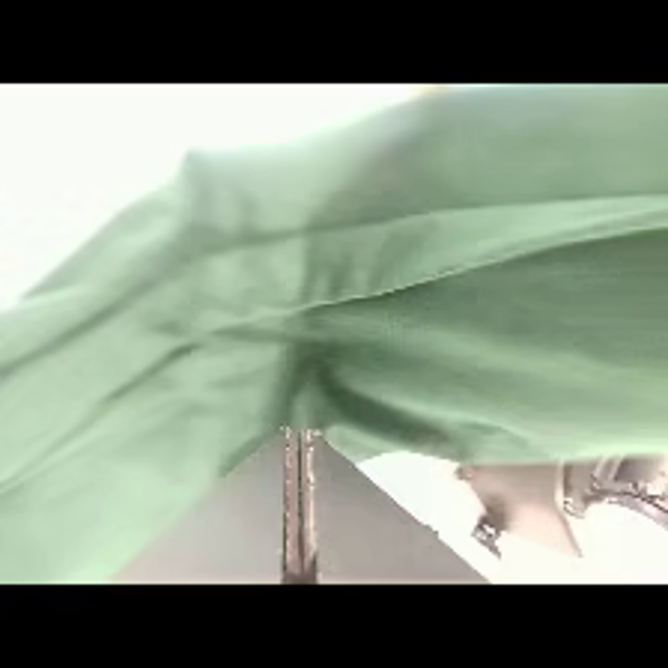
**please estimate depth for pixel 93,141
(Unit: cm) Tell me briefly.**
From where the picture was taken, pixel 93,141 is about 25.8 cm away.

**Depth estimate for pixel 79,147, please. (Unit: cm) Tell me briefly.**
Relative to the camera, pixel 79,147 sits at a depth of 25.5 cm.

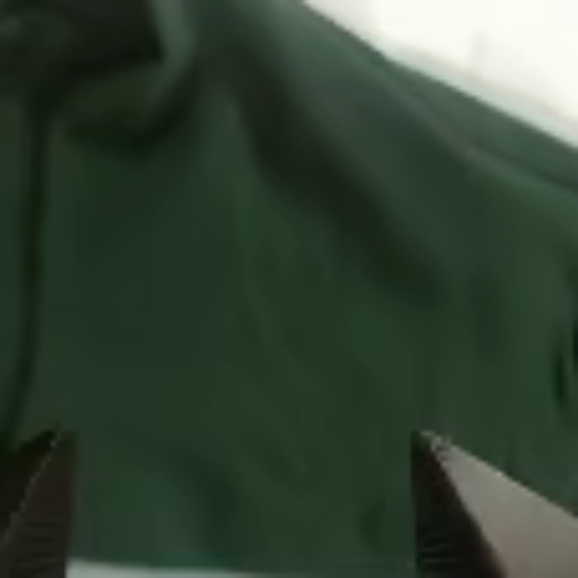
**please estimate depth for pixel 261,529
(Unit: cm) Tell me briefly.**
From where the picture was taken, pixel 261,529 is about 33.3 cm away.

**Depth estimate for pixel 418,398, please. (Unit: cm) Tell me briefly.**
Relative to the camera, pixel 418,398 sits at a depth of 36.7 cm.

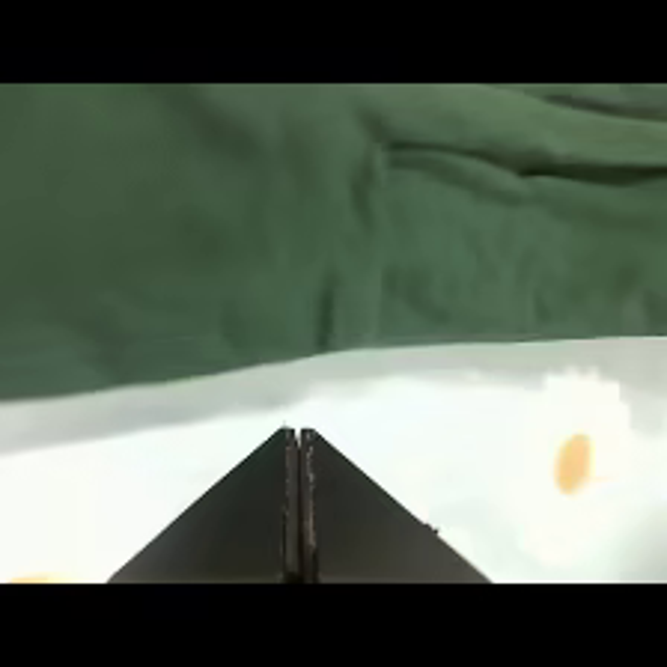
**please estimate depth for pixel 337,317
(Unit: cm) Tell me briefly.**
From where the picture was taken, pixel 337,317 is about 32.6 cm away.

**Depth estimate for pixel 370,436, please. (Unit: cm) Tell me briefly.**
Relative to the camera, pixel 370,436 sits at a depth of 34.3 cm.

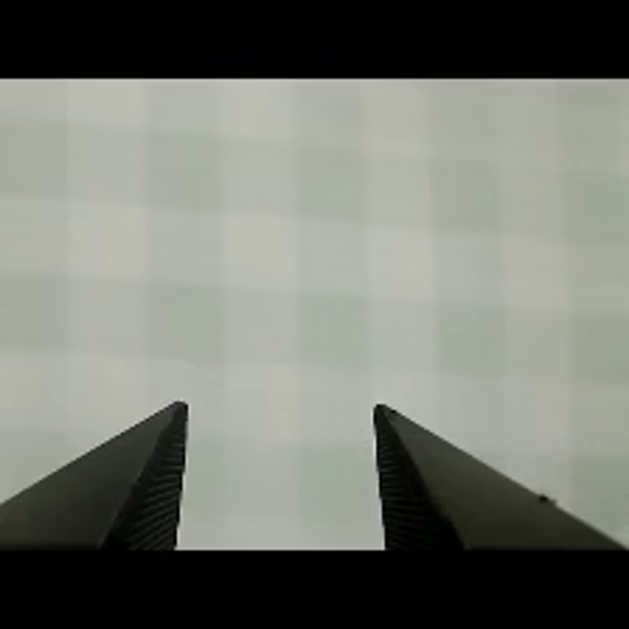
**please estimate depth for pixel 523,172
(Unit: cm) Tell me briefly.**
From where the picture was taken, pixel 523,172 is about 37.3 cm away.

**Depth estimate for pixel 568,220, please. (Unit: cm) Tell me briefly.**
Relative to the camera, pixel 568,220 sits at a depth of 37.8 cm.

